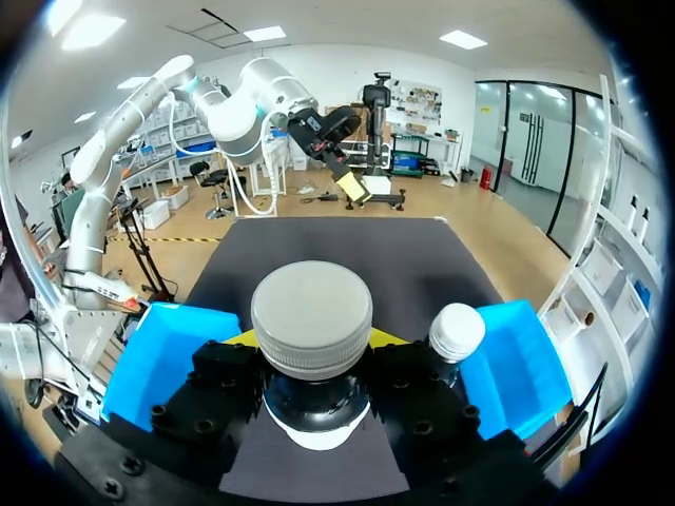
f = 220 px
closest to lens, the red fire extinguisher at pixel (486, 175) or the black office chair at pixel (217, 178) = black office chair
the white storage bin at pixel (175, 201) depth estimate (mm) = 2460
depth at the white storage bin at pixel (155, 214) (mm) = 2094
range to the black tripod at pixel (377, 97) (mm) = 1927
